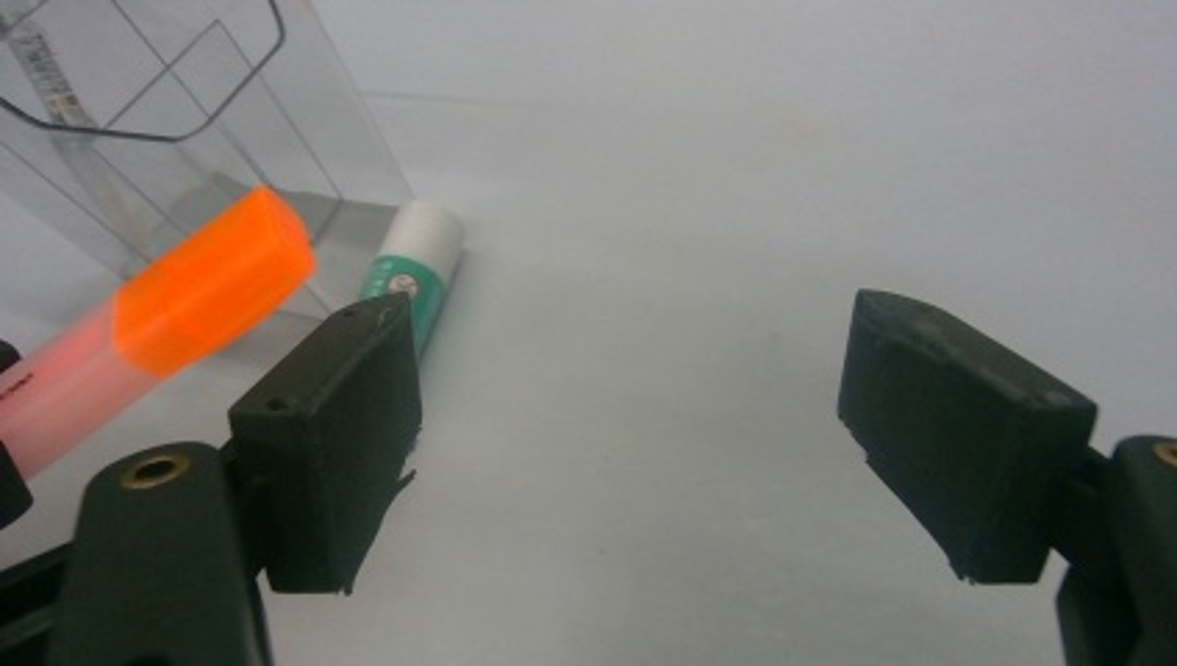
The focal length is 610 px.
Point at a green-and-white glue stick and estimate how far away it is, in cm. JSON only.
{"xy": [417, 256], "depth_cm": 20.0}
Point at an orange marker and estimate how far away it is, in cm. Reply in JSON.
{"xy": [217, 284], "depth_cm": 11.9}
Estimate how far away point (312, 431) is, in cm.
6.5
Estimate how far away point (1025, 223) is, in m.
0.198
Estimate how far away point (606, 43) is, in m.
0.291
